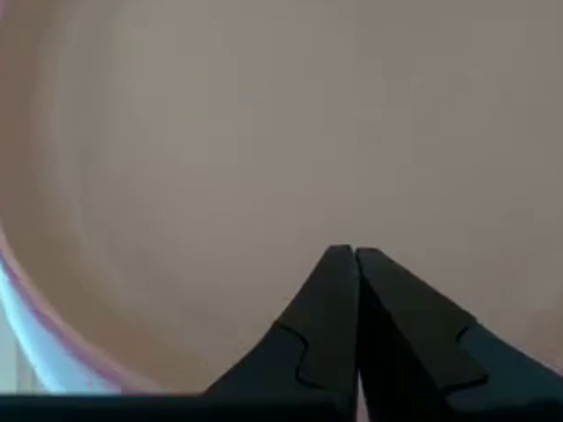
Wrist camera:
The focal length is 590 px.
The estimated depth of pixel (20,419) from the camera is 36 millimetres.
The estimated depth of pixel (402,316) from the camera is 77 millimetres.
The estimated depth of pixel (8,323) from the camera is 232 millimetres.
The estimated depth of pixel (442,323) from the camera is 74 millimetres.
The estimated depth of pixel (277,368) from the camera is 63 millimetres.
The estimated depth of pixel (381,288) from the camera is 85 millimetres.
